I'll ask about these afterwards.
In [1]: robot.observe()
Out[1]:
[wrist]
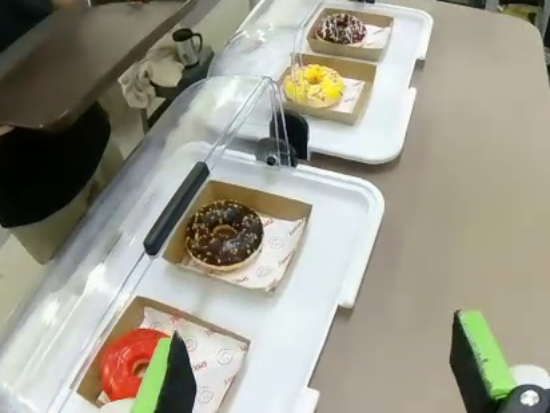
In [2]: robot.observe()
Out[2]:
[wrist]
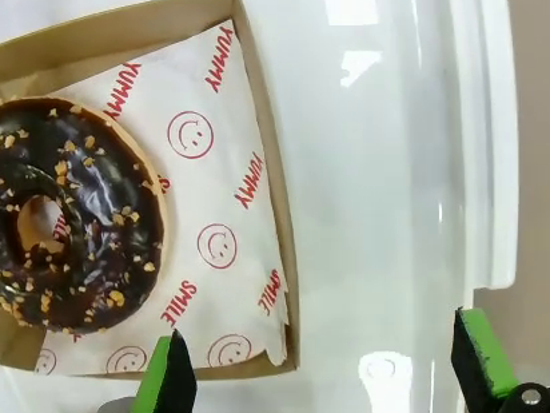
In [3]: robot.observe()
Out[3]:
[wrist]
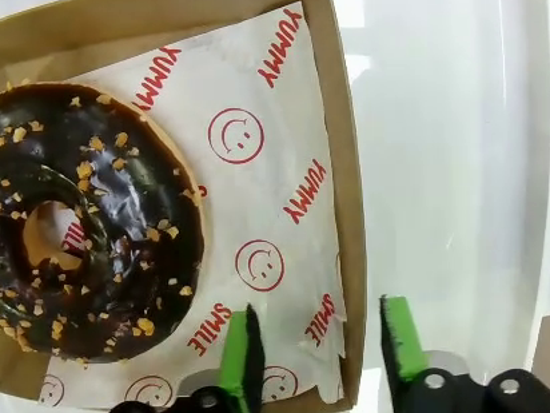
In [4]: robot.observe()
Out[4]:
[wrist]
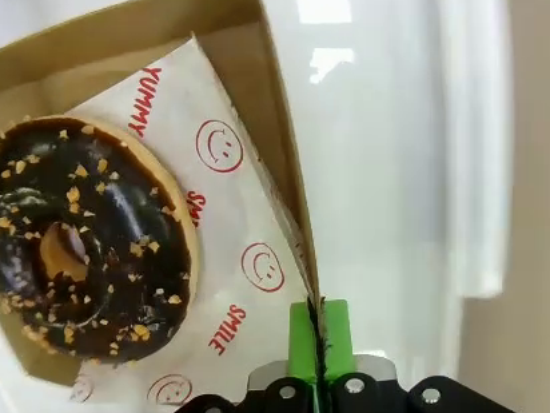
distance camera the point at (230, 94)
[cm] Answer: 16.3 cm
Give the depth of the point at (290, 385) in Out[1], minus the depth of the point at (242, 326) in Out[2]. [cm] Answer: 27.3 cm
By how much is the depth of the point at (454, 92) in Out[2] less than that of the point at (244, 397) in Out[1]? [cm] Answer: 28.5 cm
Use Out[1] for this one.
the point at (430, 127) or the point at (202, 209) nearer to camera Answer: The point at (202, 209)
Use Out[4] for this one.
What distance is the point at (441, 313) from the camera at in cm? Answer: 20.9 cm
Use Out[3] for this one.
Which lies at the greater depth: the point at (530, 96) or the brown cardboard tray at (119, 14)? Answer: The point at (530, 96)
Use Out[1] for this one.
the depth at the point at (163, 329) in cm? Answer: 48.8 cm
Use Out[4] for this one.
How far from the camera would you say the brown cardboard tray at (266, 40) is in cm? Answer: 15.3 cm
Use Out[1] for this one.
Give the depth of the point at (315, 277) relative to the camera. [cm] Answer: 54.3 cm
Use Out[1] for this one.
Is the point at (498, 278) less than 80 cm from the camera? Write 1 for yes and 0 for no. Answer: 1
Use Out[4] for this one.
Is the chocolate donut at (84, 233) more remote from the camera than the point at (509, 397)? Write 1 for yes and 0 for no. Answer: 0
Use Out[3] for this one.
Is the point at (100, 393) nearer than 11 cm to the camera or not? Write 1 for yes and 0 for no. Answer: 0
